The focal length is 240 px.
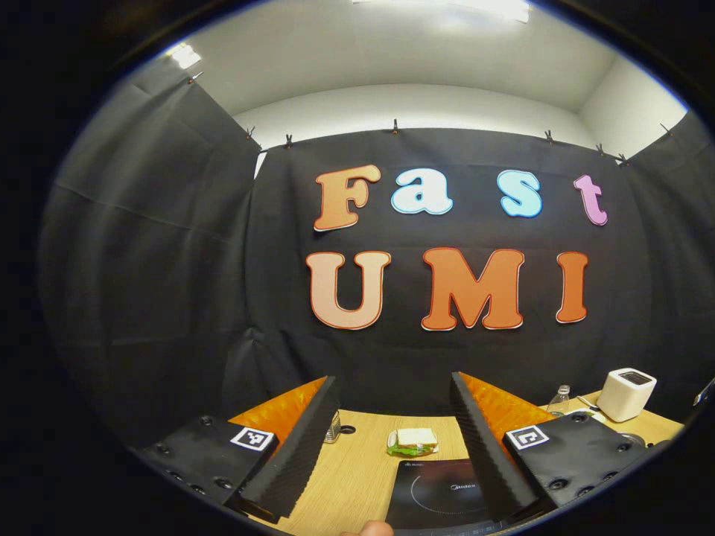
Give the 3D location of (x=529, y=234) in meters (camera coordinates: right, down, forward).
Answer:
(0.569, -0.132, 0.634)

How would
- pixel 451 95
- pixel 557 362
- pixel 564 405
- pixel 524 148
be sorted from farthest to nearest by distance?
1. pixel 451 95
2. pixel 524 148
3. pixel 557 362
4. pixel 564 405

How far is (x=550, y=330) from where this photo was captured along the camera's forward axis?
1.859 ft

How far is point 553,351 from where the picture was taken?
1.806 feet

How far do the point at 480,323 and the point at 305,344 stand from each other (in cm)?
62.1

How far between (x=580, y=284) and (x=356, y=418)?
0.925 m

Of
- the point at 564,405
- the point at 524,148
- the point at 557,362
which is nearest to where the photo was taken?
the point at 564,405

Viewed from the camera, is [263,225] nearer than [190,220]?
No

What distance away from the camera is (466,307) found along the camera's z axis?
0.676 metres

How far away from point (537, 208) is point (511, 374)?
67.2 cm

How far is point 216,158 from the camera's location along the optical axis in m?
0.725

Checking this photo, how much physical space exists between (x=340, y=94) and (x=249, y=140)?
65.11 inches

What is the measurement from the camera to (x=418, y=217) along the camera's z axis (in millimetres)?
767

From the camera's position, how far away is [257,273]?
0.848 metres

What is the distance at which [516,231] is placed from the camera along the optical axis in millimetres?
652

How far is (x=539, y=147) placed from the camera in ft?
2.180

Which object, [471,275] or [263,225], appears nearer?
[471,275]

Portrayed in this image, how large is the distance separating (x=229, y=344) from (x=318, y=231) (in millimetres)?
564

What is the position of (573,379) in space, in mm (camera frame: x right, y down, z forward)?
(742, 457, 482)

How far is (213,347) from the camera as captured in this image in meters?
0.613

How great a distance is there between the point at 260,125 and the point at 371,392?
9.621 ft

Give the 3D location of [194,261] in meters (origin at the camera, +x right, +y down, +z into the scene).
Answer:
(-0.512, -0.023, 0.613)

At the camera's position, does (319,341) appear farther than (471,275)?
Yes
